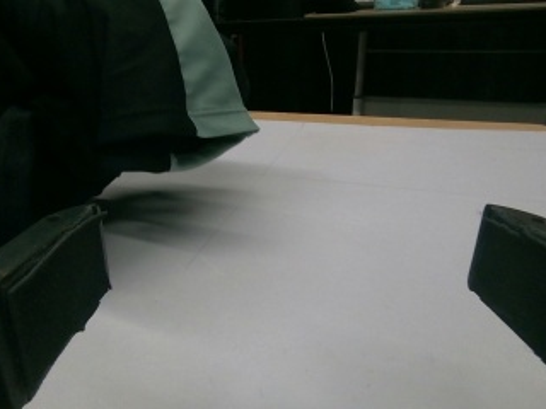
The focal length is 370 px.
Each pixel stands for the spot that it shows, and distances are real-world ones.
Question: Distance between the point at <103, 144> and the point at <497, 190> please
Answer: 28.1 cm

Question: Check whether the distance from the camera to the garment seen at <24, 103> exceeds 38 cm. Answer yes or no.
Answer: No

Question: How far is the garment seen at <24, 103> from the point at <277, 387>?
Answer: 19.6 cm

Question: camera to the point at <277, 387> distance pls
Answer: 15.6 cm

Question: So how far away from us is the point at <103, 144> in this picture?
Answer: 20.6 cm

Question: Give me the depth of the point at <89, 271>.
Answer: 8.1 cm

